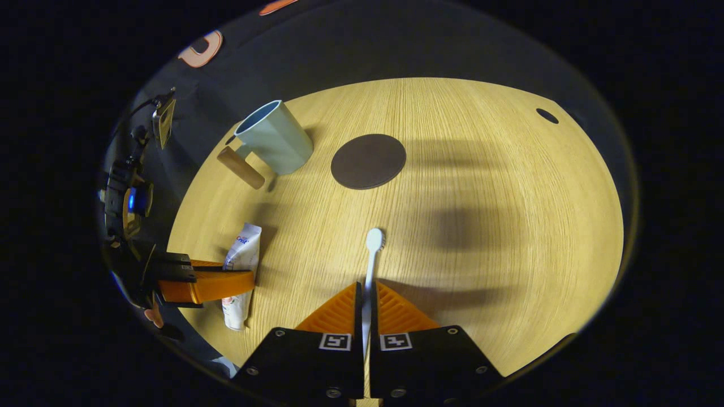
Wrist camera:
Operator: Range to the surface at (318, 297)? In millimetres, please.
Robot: 149 millimetres.
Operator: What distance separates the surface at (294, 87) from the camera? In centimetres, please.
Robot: 37 centimetres.
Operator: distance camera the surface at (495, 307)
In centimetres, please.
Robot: 10 centimetres.
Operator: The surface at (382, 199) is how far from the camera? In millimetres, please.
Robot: 178 millimetres.
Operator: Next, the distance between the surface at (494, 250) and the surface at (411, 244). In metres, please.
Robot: 0.08 metres.
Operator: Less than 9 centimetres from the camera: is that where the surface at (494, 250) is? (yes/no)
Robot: No.
